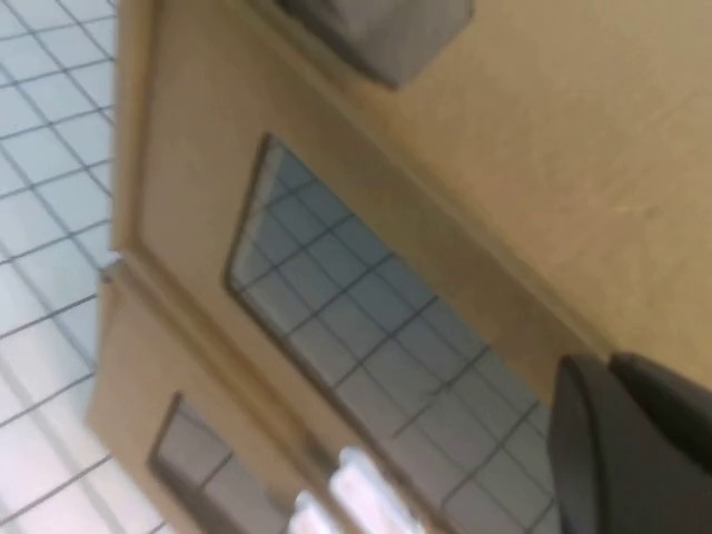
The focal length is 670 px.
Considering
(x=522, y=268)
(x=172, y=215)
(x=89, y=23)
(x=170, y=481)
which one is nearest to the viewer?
(x=522, y=268)

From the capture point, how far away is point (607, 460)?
65mm

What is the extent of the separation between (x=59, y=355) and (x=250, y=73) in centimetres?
29.5

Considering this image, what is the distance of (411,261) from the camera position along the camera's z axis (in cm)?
17.2

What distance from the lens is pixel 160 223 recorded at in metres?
0.25

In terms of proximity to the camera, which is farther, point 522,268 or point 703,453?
point 522,268

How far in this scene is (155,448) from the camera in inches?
13.85

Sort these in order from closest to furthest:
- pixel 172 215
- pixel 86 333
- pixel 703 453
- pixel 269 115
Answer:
pixel 703 453
pixel 269 115
pixel 172 215
pixel 86 333

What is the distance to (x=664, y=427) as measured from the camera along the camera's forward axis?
82 mm

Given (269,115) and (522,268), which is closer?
(522,268)

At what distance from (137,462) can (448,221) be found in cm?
28.0

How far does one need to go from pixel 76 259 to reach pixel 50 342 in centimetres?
6.6

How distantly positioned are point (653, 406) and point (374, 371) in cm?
13.1

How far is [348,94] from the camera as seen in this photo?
161 mm

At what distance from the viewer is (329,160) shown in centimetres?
17.5

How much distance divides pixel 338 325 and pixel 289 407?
2.06 inches

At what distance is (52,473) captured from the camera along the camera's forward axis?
372 mm

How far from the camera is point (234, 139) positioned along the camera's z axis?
0.20 metres

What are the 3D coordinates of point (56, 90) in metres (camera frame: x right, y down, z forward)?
(-0.234, -0.148, 0.546)

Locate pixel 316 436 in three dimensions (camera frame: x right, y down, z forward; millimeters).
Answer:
(-11, 60, 249)

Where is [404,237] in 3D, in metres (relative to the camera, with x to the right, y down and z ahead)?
(0.014, -0.009, 0.169)

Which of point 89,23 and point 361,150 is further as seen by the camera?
point 89,23

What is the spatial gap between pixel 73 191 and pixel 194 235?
0.29 meters
